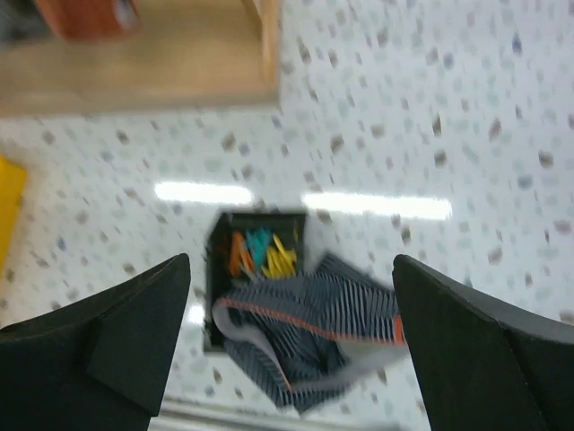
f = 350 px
How far away does the spot at pixel x=239, y=191 sit from the point where this was shot in centimeters? Leave out the unit.
51
How far away does the spot at pixel x=245, y=153 sit from the point where this was shot in centimeters? Leave out the unit.
51
How far away does the spot at pixel x=267, y=102 sit from the point where this was shot in centimeters? Leave out the unit.
49
How far away does the spot at pixel x=458, y=138 sit from the point where this was shot in centimeters? Leave out the unit.
47
How far away does the spot at pixel x=246, y=342 sit from the point where this was shot in centimeters? Leave out the unit.
41
How far away does the spot at pixel x=60, y=305 sit from the point where this was shot in centimeters? Leave out the unit.
54
How much distance separates the camera from the spot at pixel x=338, y=249 in centimeters? Leave out the unit.
49
